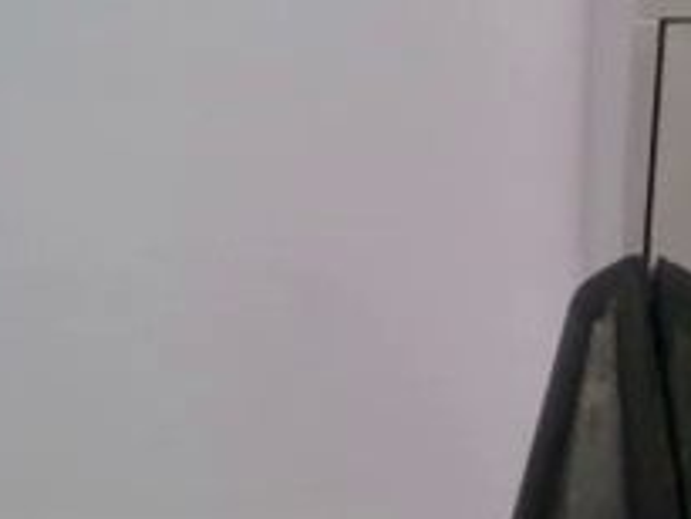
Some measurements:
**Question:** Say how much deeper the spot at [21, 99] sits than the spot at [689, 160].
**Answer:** 297 millimeters

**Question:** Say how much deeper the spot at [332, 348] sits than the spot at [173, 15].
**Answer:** 113 millimeters

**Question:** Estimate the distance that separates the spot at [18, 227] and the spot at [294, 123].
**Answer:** 176 millimeters

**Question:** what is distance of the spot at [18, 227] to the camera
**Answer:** 664 millimeters

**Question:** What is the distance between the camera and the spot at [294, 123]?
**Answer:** 600 millimeters

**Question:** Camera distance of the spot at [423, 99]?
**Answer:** 580 millimeters

